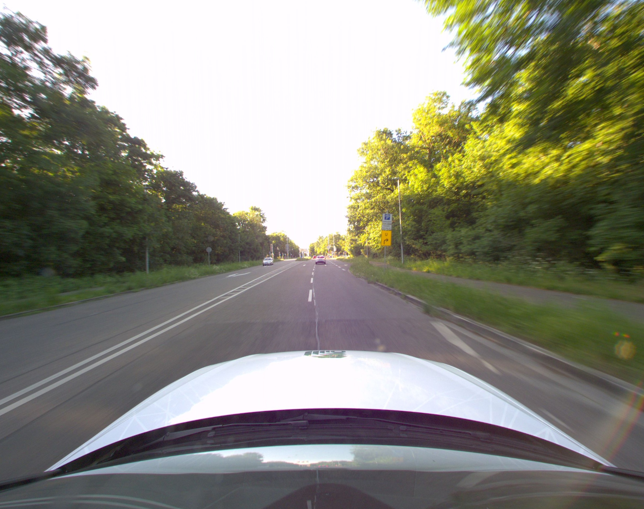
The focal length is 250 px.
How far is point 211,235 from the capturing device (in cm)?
4223

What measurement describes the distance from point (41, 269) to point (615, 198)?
87.1 ft

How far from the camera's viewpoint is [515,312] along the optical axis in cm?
464

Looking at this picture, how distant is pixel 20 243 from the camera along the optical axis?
13486 mm

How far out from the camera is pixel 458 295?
638cm

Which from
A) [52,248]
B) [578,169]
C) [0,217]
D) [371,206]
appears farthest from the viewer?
[371,206]

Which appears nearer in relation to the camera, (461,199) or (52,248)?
(52,248)

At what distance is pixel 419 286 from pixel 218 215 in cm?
4413

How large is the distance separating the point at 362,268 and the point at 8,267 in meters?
20.5

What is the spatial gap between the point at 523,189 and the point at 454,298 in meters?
11.2

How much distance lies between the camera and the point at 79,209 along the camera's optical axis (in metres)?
16.3

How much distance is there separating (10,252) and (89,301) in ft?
27.3

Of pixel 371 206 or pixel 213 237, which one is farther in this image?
pixel 213 237

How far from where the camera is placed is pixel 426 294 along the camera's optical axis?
263 inches

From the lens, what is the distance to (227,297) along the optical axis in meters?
9.26

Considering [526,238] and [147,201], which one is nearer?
[526,238]

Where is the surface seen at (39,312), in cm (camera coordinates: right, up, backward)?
(-989, -199, -887)

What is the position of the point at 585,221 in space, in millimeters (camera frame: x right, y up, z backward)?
(11472, 1409, -11032)

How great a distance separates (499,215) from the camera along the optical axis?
11426 millimetres

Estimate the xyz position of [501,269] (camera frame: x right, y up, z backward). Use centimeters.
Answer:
(736, -62, -1038)

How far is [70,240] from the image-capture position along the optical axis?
52.5 feet

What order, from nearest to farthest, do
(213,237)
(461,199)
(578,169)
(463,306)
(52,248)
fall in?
(463,306) → (578,169) → (52,248) → (461,199) → (213,237)

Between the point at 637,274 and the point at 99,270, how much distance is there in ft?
99.2
